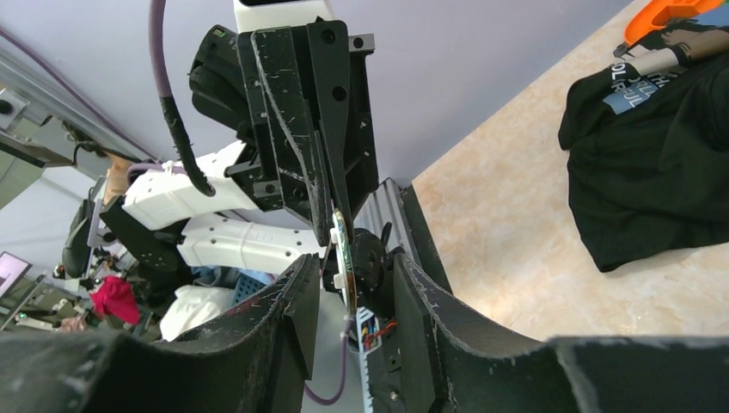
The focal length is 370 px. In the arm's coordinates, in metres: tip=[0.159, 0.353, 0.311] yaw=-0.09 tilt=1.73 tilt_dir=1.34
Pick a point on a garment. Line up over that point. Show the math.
Garment: pixel (644, 131)
Spot straight below the gripper: (354, 260)
Offset right in the picture ≈ 0.179 m
Offset up in the picture ≈ 0.240 m
Picture right, in the arm's axes = (cos(yaw), sin(yaw)) = (cos(-0.09), sin(-0.09)) = (0.996, -0.090)
Picture up, in the arm's axes = (-sin(yaw), cos(yaw)) = (0.090, 0.996)
Move = offset right × picture right + offset up × picture up = 0.179 × (0.996, -0.090) + 0.240 × (0.090, 0.996) = (0.200, 0.223) m
Goal = tip + move = (0.159, 0.353) + (0.200, 0.223) = (0.359, 0.576) m
Distance to move = √(0.200² + 0.223²) = 0.300 m
Lined up before the move (within 0.02 m)? 0.300 ≥ 0.02, so no
